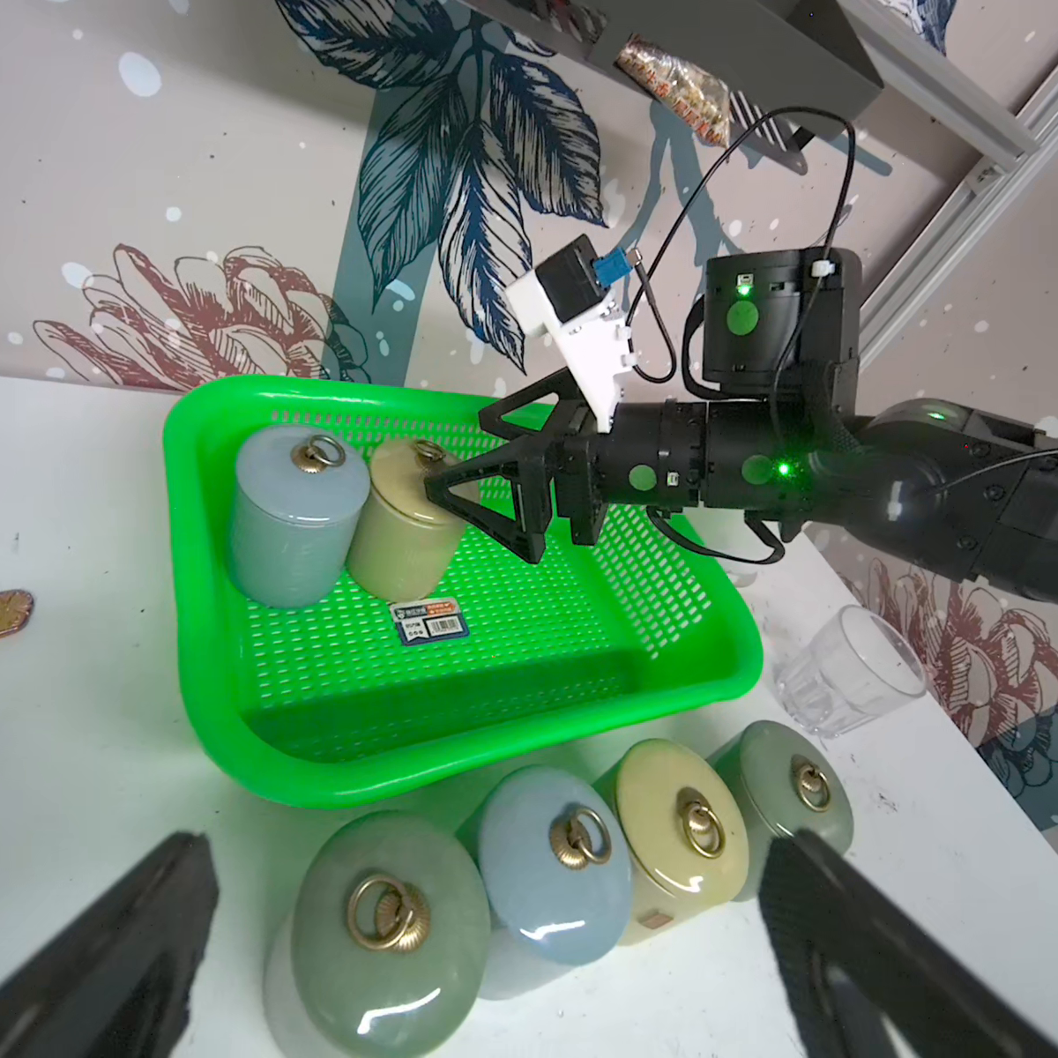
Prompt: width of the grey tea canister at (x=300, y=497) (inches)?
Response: 2.8 inches

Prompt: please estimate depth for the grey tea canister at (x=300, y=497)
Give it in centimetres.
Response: 34.6 centimetres

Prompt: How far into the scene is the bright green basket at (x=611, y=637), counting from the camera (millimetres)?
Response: 503 millimetres

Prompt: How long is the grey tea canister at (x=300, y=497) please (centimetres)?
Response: 11.1 centimetres

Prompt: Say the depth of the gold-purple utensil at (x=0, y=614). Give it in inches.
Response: 12.8 inches

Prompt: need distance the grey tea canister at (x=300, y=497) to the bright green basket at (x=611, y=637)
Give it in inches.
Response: 11.2 inches

